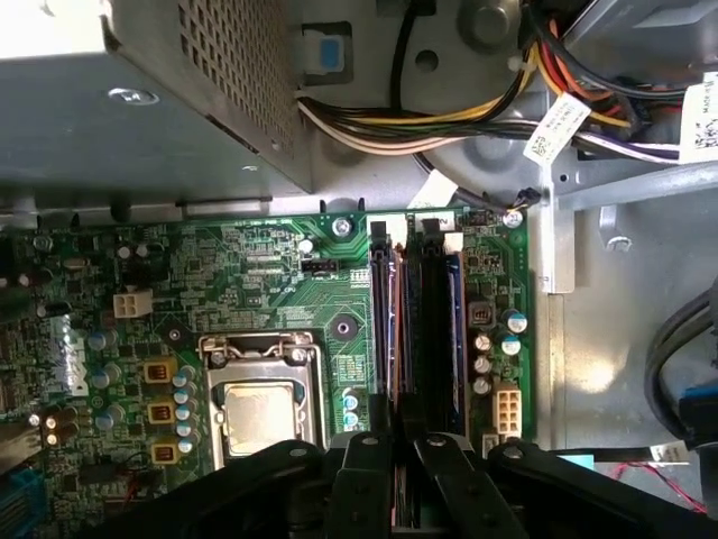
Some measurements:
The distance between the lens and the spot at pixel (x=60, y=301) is 8 inches.
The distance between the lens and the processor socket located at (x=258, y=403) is 8 inches.
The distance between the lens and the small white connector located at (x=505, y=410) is 7 inches.
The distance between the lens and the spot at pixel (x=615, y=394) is 8 inches.
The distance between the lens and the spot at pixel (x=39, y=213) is 8 inches.
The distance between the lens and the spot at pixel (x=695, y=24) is 5 inches.
